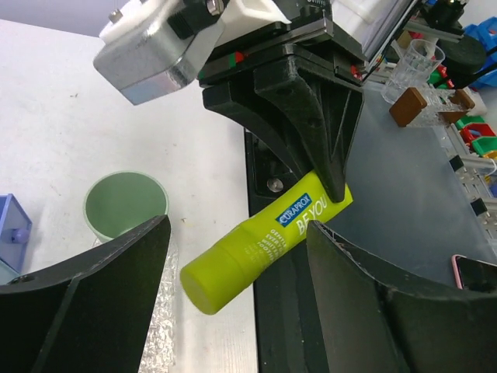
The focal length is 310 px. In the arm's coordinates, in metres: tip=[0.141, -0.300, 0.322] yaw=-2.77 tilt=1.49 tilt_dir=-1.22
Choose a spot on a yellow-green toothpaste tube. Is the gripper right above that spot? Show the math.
Yellow-green toothpaste tube: pixel (213, 279)
Going straight down, the gripper lands at: (230, 239)
Gap right in the picture ≈ -0.007 m
Gap up in the picture ≈ -0.024 m
Picture right, in the arm's axes = (cos(yaw), sin(yaw)) = (cos(-2.77), sin(-2.77)) = (-0.932, -0.363)
Picture up, in the arm's axes = (-sin(yaw), cos(yaw)) = (0.363, -0.932)
Move = gap right × picture right + gap up × picture up = -0.007 × (-0.932, -0.363) + (-0.024) × (0.363, -0.932) = (-0.002, 0.025) m
Goal = tip + move = (0.141, -0.300) + (-0.002, 0.025) = (0.139, -0.275) m
Length of the move = √((-0.002)² + 0.025²) = 0.025 m
Lined up (within 0.02 m)? 0.025 ≥ 0.02, so no
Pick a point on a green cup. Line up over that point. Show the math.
Green cup: pixel (125, 198)
Going straight down, the gripper lands at: (230, 239)
Gap right in the picture ≈ -0.100 m
Gap up in the picture ≈ 0.130 m
Picture right, in the arm's axes = (cos(yaw), sin(yaw)) = (cos(-2.77), sin(-2.77)) = (-0.932, -0.363)
Picture up, in the arm's axes = (-sin(yaw), cos(yaw)) = (0.363, -0.932)
Move = gap right × picture right + gap up × picture up = -0.100 × (-0.932, -0.363) + 0.130 × (0.363, -0.932) = (0.140, -0.085) m
Goal = tip + move = (0.141, -0.300) + (0.140, -0.085) = (0.281, -0.385) m
Length of the move = √(0.140² + (-0.085)²) = 0.164 m
Lined up already (within 0.02 m)? 0.164 ≥ 0.02, so no
